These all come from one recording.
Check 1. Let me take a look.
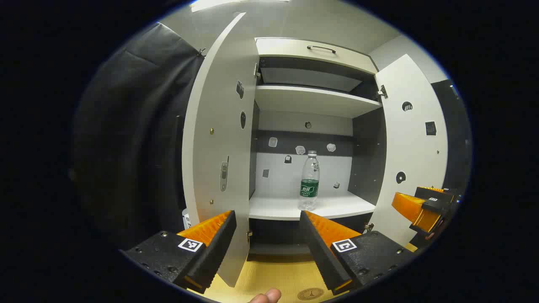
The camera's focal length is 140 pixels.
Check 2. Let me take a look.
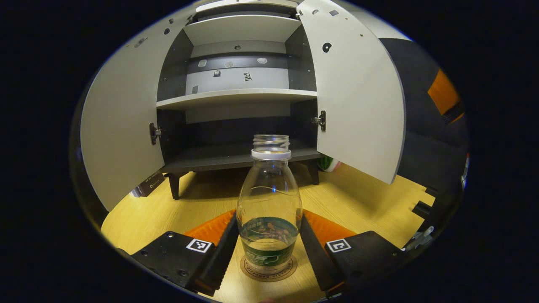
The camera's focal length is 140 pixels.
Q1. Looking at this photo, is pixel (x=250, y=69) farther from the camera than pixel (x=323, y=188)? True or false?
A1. True.

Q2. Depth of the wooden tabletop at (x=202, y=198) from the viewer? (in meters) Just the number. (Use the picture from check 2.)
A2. 0.360

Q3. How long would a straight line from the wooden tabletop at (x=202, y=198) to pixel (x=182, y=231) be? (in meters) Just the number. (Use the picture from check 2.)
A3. 0.158

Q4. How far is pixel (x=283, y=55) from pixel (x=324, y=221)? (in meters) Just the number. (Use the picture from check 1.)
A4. 0.547

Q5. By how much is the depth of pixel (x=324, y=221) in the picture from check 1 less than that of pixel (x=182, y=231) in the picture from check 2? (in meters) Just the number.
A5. 0.099

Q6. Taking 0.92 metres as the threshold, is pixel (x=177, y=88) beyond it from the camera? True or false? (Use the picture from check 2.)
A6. False.

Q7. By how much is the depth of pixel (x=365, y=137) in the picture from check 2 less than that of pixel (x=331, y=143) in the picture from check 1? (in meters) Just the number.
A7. 0.397

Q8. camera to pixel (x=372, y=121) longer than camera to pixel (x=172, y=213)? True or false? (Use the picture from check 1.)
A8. False.

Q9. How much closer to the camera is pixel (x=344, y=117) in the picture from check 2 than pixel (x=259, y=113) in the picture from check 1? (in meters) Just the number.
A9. 0.328

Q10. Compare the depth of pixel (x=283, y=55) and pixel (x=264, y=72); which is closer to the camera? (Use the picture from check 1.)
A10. pixel (x=283, y=55)

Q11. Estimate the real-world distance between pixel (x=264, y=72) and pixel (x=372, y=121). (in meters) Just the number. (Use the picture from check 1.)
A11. 0.531

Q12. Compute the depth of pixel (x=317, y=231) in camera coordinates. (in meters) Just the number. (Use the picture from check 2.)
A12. 0.091

